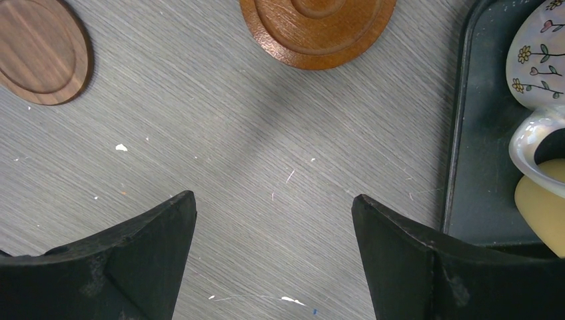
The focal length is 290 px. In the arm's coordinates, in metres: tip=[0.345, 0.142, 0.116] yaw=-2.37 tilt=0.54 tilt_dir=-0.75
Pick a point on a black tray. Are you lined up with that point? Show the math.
Black tray: at (483, 221)
Spot straight below the gripper: (278, 144)
Error right in the image: about 0.191 m
Error up in the image: about -0.072 m
Image right, in the arm's axes = (cos(yaw), sin(yaw)) = (cos(-2.37), sin(-2.37)) = (-0.717, -0.697)
Image up, in the arm's axes = (-sin(yaw), cos(yaw)) = (0.697, -0.717)
Move = error right * image right + error up * image up = 0.191 * (-0.717, -0.697) + (-0.072) * (0.697, -0.717) = (-0.187, -0.082) m
New position = tip + move = (0.345, 0.142) + (-0.187, -0.082) = (0.158, 0.060) m
Length of the move = sqrt((-0.187)^2 + (-0.082)^2) = 0.204 m
Lined up (within 0.02 m)? 0.204 >= 0.02, so no
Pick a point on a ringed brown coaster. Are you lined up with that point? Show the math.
Ringed brown coaster: at (314, 33)
Spot straight below the gripper: (278, 144)
Error right in the image: about 0.027 m
Error up in the image: about 0.087 m
Image right, in the arm's axes = (cos(yaw), sin(yaw)) = (cos(-2.37), sin(-2.37)) = (-0.717, -0.697)
Image up, in the arm's axes = (-sin(yaw), cos(yaw)) = (0.697, -0.717)
Move = error right * image right + error up * image up = 0.027 * (-0.717, -0.697) + 0.087 * (0.697, -0.717) = (0.041, -0.081) m
New position = tip + move = (0.345, 0.142) + (0.041, -0.081) = (0.386, 0.061) m
Length of the move = sqrt(0.041^2 + (-0.081)^2) = 0.091 m
Lined up (within 0.02 m)? 0.091 >= 0.02, so no
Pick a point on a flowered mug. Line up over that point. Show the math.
Flowered mug: at (536, 53)
Spot straight below the gripper: (278, 144)
Error right in the image: about 0.164 m
Error up in the image: about 0.072 m
Image right, in the arm's axes = (cos(yaw), sin(yaw)) = (cos(-2.37), sin(-2.37)) = (-0.717, -0.697)
Image up, in the arm's axes = (-sin(yaw), cos(yaw)) = (0.697, -0.717)
Move = error right * image right + error up * image up = 0.164 * (-0.717, -0.697) + 0.072 * (0.697, -0.717) = (-0.067, -0.166) m
New position = tip + move = (0.345, 0.142) + (-0.067, -0.166) = (0.278, -0.024) m
Length of the move = sqrt((-0.067)^2 + (-0.166)^2) = 0.179 m
Lined up before the move (within 0.02 m)? 0.179 >= 0.02, so no
